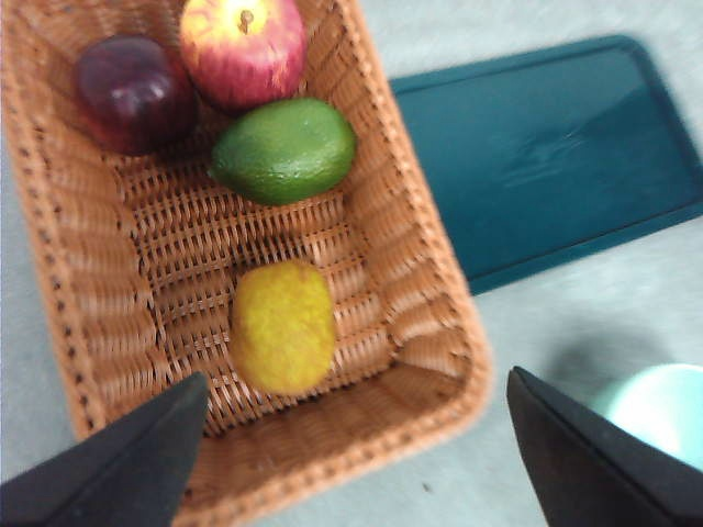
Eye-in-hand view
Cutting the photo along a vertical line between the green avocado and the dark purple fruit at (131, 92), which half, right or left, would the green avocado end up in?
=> right
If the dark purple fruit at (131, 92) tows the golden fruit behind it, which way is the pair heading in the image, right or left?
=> left
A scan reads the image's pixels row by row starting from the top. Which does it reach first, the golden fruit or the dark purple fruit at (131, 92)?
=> the dark purple fruit
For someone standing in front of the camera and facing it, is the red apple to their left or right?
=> right
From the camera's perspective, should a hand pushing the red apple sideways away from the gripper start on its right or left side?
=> right
